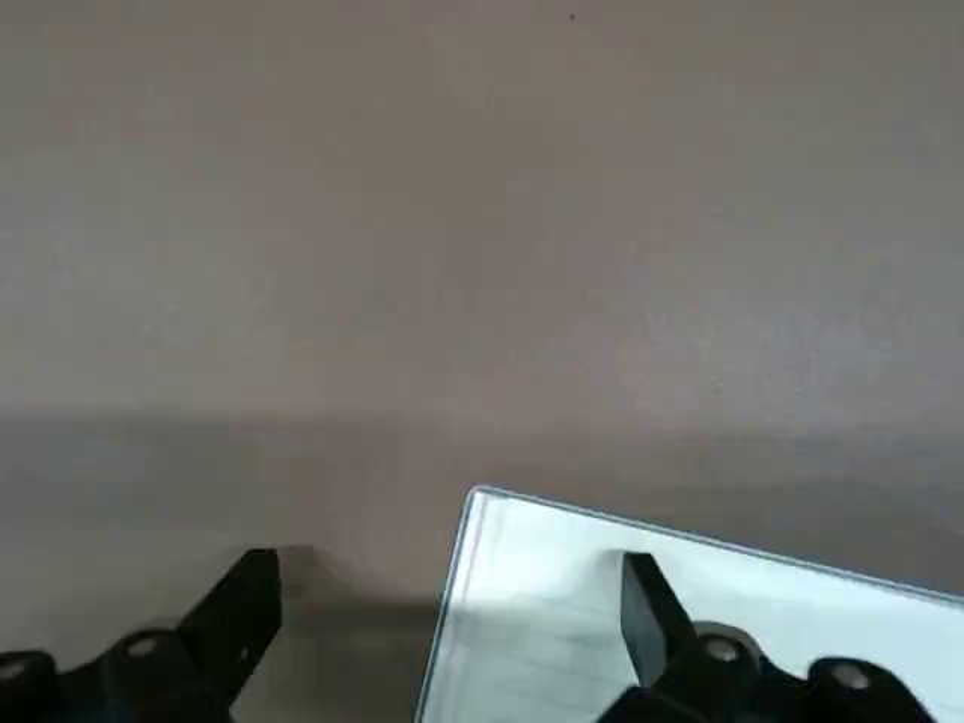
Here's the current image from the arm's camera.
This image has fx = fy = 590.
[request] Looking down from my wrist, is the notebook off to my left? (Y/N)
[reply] N.
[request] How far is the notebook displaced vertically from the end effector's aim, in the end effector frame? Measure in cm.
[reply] 1.7 cm down.
